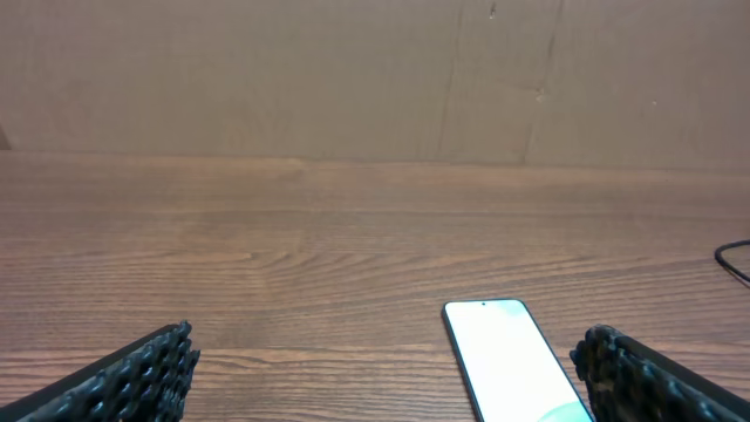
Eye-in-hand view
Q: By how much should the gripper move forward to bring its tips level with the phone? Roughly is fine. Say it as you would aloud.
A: one hundred fifteen millimetres
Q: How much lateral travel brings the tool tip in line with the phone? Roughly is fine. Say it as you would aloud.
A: right one hundred two millimetres
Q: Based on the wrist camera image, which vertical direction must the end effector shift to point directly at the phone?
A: down
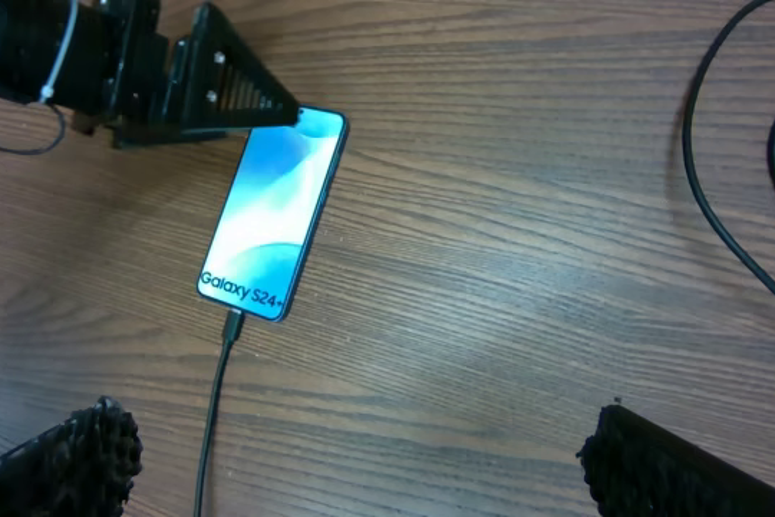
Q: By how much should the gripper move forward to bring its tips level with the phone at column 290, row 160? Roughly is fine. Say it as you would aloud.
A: two hundred sixty-nine millimetres
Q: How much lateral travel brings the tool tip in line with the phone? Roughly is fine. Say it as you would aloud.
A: left sixty millimetres
